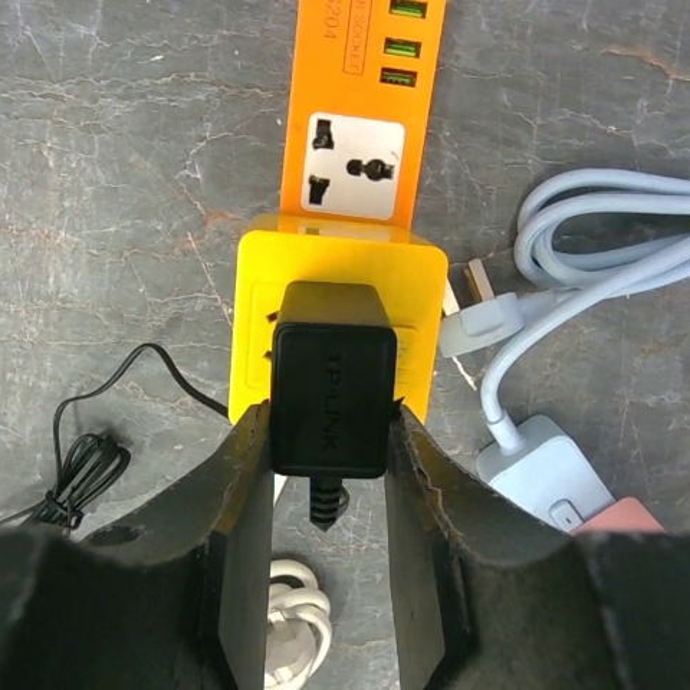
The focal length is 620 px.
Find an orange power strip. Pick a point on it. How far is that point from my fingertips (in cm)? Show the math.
Where the fingertips would meet: at (332, 417), depth: about 15.0 cm
Orange power strip: at (365, 39), depth: about 20.7 cm
Ahead = object depth - fingertip depth = 20.7 - 15.0 = 5.7 cm
Right of the fingertips: about 1.1 cm
Down from the fingertips: about -12.0 cm
Distance = sqrt(ahead^2 + right^2 + down^2) = sqrt(5.7^2 + 1.1^2 + (-12.0)^2) = 13.3 cm
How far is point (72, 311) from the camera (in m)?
0.260
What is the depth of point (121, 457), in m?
0.272
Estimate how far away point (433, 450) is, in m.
0.110
